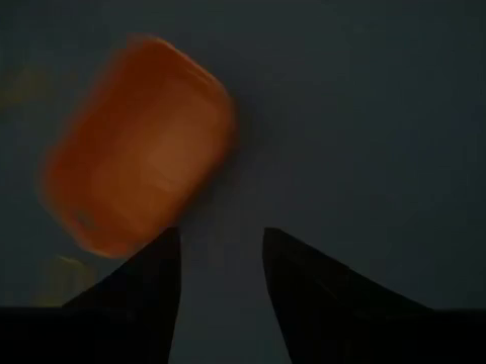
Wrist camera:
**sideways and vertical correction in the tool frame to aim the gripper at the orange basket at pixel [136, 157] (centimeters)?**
6.6 centimeters left, 2.8 centimeters down.

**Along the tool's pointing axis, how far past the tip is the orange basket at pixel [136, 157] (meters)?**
0.199 meters.

